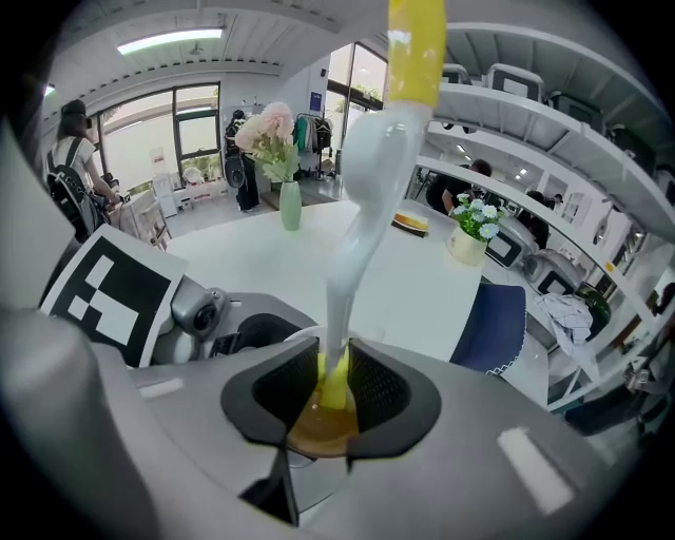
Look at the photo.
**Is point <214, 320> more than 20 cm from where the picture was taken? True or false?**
False

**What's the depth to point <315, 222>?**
47.8 cm

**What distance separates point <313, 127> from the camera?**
279.4 cm

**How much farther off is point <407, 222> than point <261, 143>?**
24.2 cm

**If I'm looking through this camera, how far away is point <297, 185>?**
35.9 cm

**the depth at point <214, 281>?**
25.0 cm

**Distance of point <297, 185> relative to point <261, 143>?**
13.2 cm

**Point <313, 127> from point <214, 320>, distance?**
411.1 cm

